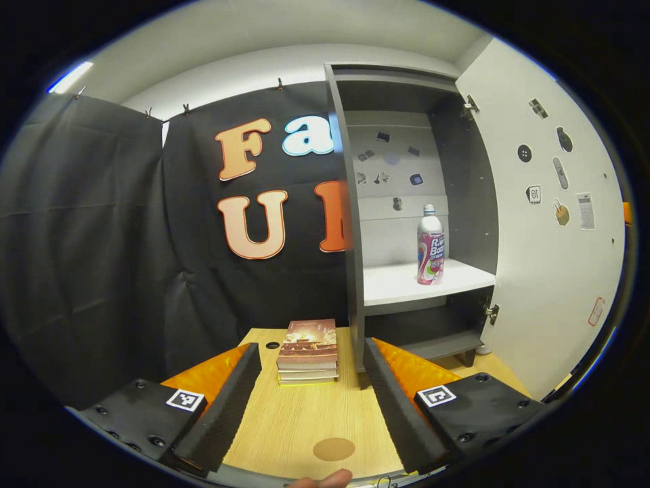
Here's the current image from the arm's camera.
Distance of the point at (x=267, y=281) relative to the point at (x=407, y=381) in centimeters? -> It comes to 86.7cm.
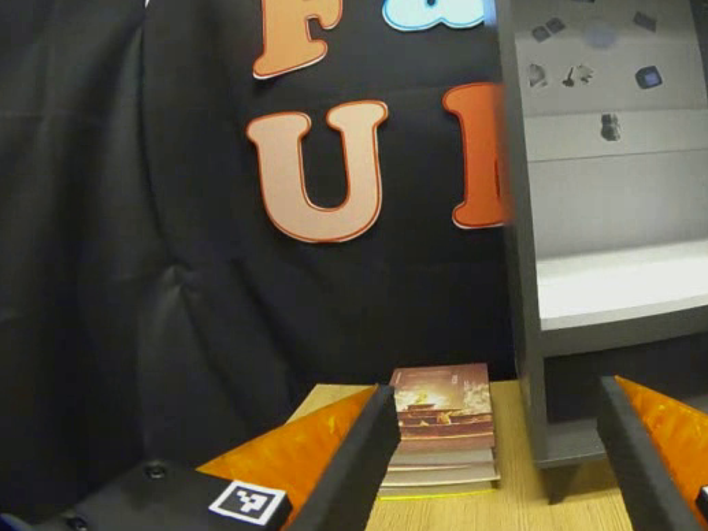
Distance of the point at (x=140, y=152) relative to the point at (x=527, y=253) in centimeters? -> It comes to 93.5cm.
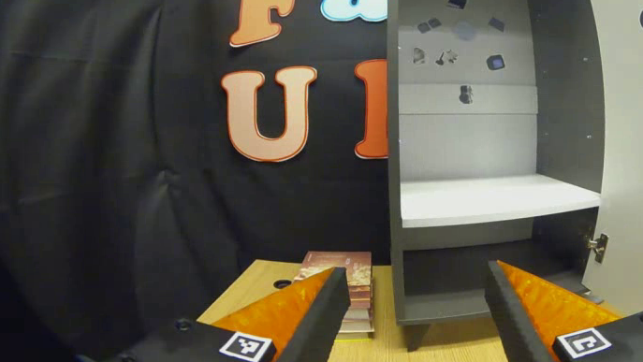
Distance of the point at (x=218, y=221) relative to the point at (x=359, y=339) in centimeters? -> It comes to 66.8cm.
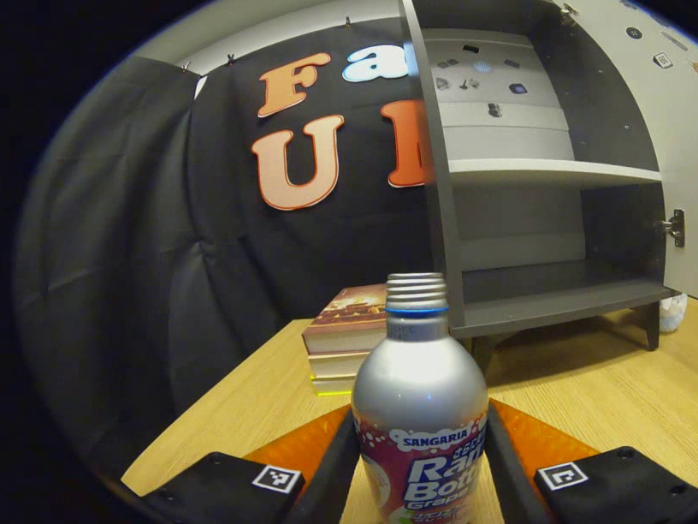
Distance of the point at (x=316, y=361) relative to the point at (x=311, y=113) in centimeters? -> It comes to 80.4cm.
